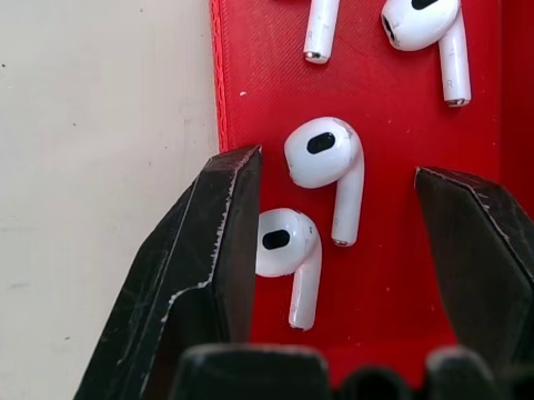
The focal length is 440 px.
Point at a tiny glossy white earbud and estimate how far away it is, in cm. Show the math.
Location: (323, 149)
Edge pixels: (315, 119), (347, 246)
Apparent size = sqrt((347 - 315)**2 + (246 - 119)**2) = 131 px
Actual size ~ 3.2 cm
Distance from the camera = focal length * actual size / apparent size = 440 * 3.2 / 131 = 10.7 cm
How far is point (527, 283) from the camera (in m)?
0.062
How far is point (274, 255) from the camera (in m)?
0.104
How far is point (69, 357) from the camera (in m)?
0.116
